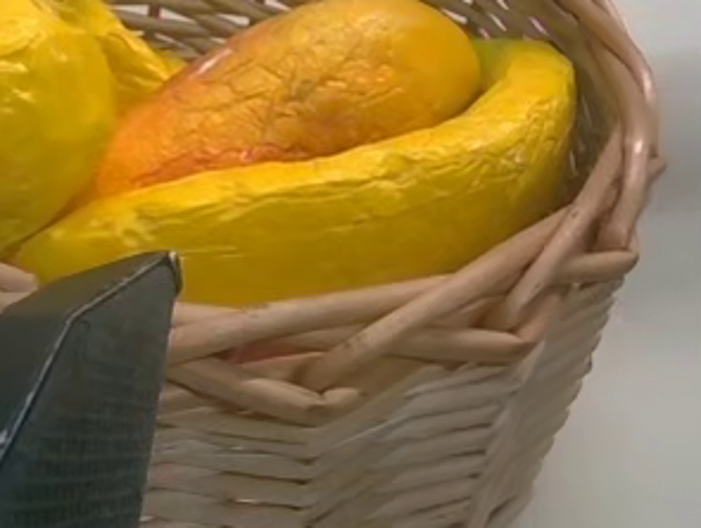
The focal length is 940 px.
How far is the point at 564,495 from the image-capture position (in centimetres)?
23.9

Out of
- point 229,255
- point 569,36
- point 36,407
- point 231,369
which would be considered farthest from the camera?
point 569,36

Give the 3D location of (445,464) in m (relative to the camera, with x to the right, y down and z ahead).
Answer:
(0.017, 0.036, 0.169)

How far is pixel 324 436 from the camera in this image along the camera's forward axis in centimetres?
14.1

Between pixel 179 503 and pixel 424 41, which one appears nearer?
pixel 179 503

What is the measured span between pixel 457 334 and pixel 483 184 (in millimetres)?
50

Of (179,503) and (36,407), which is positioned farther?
(179,503)

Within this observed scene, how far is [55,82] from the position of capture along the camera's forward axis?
0.578 feet

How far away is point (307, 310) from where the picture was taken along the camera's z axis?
0.127 m

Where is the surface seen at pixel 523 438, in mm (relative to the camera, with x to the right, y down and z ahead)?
(35, 35, 190)

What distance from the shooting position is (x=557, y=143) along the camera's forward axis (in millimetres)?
196

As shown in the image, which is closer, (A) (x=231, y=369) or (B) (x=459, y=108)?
(A) (x=231, y=369)

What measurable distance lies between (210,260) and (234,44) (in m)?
0.061

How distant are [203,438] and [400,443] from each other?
3.5 centimetres

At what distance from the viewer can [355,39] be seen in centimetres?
20.6

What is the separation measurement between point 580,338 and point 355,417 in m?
0.061

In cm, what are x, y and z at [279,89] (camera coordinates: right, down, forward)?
(-1.5, -3.7, 19.9)

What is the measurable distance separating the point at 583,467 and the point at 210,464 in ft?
0.442

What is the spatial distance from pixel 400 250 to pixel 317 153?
3.3 centimetres

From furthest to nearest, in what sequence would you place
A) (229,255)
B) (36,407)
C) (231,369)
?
(229,255)
(231,369)
(36,407)

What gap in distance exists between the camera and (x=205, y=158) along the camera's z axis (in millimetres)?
190

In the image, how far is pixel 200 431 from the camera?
0.135 meters

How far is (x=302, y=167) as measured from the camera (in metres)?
0.174
